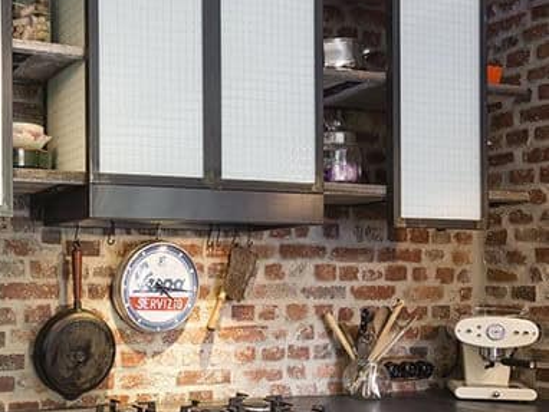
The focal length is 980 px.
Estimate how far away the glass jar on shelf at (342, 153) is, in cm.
325.7
